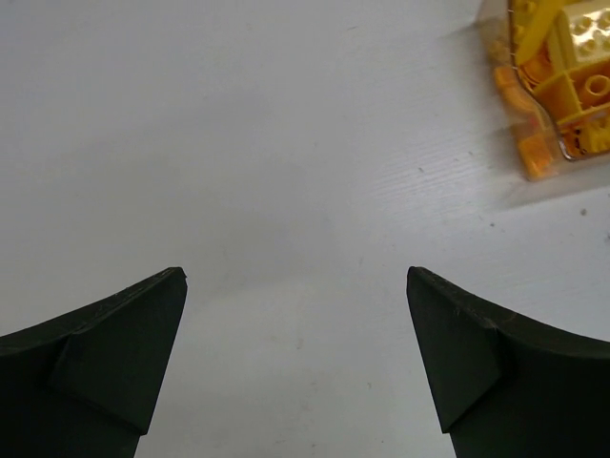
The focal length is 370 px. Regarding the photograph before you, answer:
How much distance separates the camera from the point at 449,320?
10.5 cm

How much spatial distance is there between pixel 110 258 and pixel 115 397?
0.278 metres

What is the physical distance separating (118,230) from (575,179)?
0.397 metres

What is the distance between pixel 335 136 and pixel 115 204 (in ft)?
0.700

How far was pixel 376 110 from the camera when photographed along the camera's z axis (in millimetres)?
328

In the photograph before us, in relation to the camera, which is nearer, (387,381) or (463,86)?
(387,381)

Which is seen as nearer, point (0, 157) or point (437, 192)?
point (437, 192)

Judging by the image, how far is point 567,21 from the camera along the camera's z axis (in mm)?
267

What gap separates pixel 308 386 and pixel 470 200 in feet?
0.665

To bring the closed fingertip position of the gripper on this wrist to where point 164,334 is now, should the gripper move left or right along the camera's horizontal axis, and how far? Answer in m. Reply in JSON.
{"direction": "left", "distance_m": 0.044}

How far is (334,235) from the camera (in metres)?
0.318

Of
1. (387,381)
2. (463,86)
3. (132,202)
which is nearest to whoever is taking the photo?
(387,381)

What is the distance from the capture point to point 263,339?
1.027 ft

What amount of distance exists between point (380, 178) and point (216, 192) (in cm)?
14.6

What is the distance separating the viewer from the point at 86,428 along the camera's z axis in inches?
3.35

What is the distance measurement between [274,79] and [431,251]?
0.209m

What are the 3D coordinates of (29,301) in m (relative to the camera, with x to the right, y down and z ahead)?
(-0.262, 0.062, 0.346)

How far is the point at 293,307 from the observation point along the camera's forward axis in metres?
0.314

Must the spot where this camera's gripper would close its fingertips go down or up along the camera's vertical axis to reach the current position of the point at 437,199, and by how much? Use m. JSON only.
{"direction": "up", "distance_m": 0.045}

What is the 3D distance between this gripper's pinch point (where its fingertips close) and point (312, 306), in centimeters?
16.9

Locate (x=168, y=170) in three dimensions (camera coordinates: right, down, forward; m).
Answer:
(-0.130, -0.060, 0.346)

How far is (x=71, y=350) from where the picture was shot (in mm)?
80

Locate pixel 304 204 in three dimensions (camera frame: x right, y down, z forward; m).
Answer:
(-0.003, -0.026, 0.325)

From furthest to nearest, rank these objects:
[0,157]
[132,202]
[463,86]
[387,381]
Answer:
[0,157], [132,202], [463,86], [387,381]

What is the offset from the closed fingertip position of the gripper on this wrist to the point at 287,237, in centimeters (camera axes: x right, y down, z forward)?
(-1.2, -1.4, 17.3)

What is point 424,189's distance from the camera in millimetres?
313

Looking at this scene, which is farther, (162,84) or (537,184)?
(162,84)
